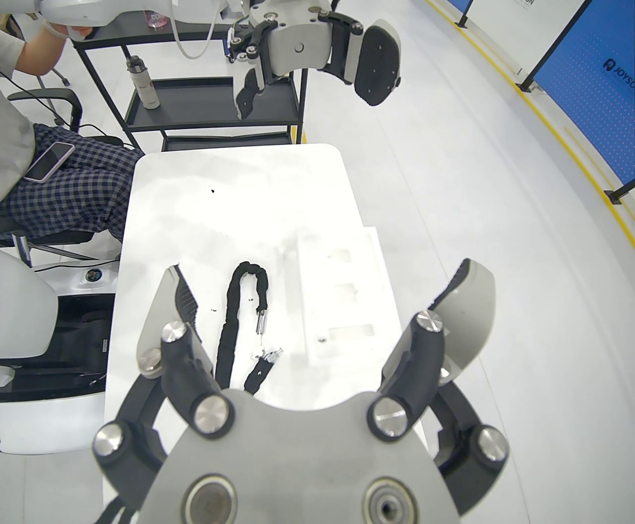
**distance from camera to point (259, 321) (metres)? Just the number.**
0.507

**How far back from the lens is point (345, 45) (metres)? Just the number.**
0.188

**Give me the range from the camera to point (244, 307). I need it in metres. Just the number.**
0.519

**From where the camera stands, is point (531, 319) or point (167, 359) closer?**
point (167, 359)

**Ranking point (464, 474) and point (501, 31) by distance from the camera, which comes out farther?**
point (501, 31)

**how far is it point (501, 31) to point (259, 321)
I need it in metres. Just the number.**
3.663

